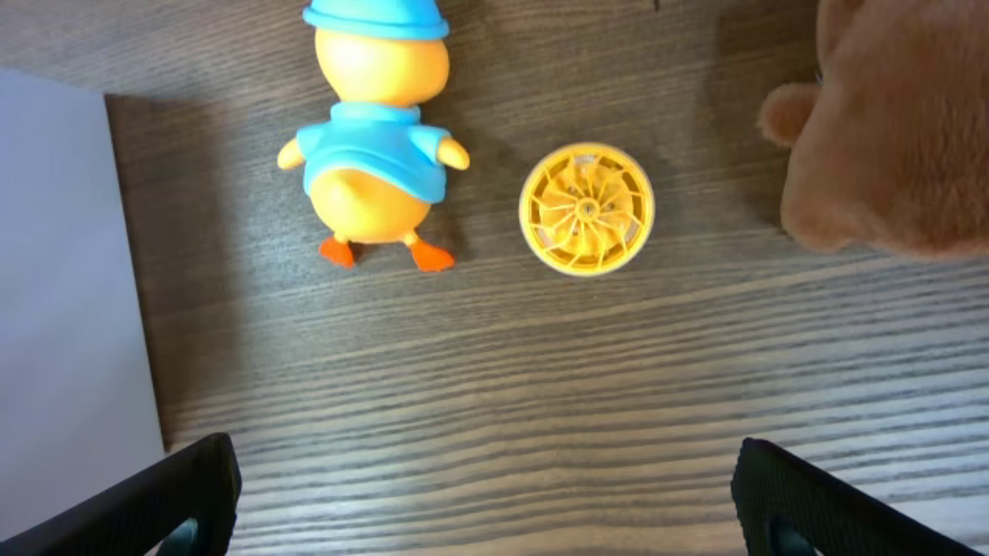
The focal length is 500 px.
### Slicing the image top to bottom at a point between the duck and the yellow disc, would the duck be in the left or right half? Answer in JSON.
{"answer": "left"}

### If the brown plush toy is to end up where the yellow disc is now, must it go left or right in the camera view? Answer in JSON.
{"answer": "left"}

### Scanning the image like a line of Arabic text, which would you come to first, the duck or the brown plush toy? Answer in JSON.
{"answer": "the brown plush toy"}

